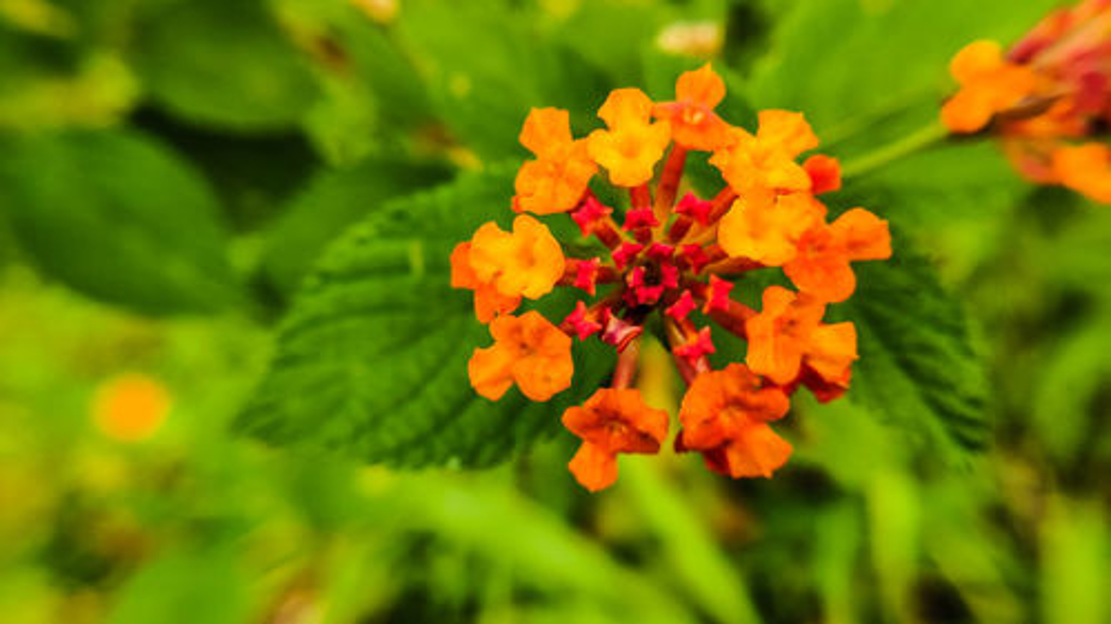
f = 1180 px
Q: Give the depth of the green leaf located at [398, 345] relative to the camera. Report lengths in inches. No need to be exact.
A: roughly 4 inches
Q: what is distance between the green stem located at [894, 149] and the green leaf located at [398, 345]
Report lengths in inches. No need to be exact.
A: roughly 2 inches
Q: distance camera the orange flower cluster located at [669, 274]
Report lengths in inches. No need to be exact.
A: roughly 3 inches
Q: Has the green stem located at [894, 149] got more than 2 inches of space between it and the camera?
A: yes
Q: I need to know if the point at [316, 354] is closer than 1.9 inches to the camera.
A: no
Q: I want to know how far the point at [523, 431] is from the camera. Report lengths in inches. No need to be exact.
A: roughly 3 inches
